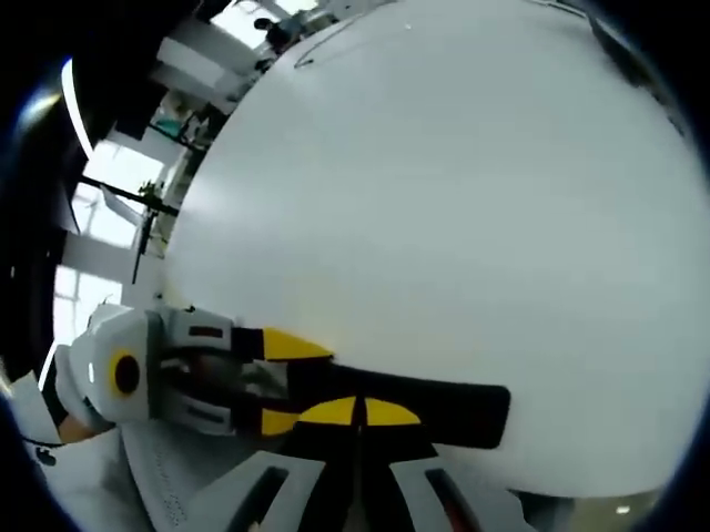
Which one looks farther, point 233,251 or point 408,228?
point 233,251

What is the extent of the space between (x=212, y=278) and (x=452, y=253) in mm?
333

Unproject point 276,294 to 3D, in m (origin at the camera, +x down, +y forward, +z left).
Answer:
(0.009, 0.222, 0.079)

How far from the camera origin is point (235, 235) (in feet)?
0.98

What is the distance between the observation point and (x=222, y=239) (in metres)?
0.32

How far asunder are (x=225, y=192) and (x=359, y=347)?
1.287 ft

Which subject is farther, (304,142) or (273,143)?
(273,143)

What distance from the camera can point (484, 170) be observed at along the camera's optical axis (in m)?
0.14

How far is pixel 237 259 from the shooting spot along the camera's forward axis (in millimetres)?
280

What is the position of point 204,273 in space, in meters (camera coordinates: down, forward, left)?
(-0.020, 0.336, 0.258)

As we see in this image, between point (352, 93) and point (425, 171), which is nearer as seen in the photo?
point (425, 171)

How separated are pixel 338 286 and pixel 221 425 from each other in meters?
0.13

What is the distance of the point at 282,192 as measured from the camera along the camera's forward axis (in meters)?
0.26

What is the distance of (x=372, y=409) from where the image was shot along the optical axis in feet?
0.29

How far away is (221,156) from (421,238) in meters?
0.61

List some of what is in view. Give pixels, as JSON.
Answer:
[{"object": "remote", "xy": [449, 407]}]

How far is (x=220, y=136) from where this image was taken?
59.3cm

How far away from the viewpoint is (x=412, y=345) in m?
0.14
